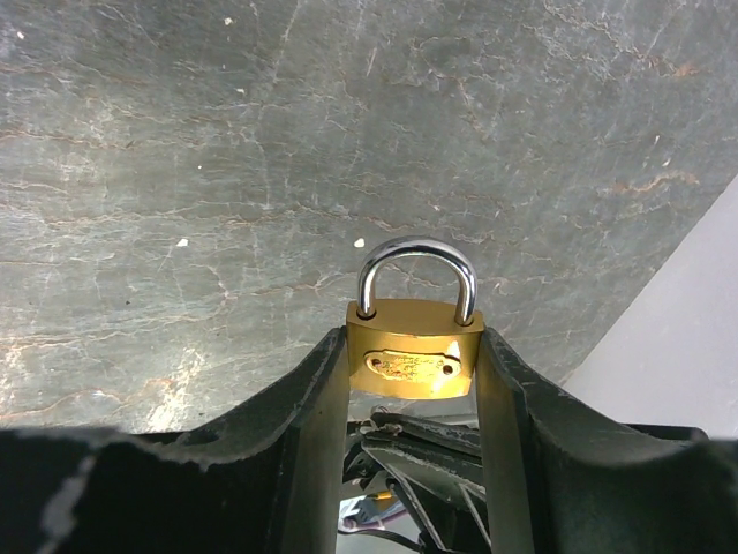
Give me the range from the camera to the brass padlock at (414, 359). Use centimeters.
14.2cm
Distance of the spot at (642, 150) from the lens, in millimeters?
398mm
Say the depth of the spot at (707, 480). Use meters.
0.031m
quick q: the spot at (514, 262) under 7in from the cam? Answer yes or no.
no
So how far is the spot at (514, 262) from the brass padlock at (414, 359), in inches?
10.9in
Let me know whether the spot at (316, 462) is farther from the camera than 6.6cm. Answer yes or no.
yes
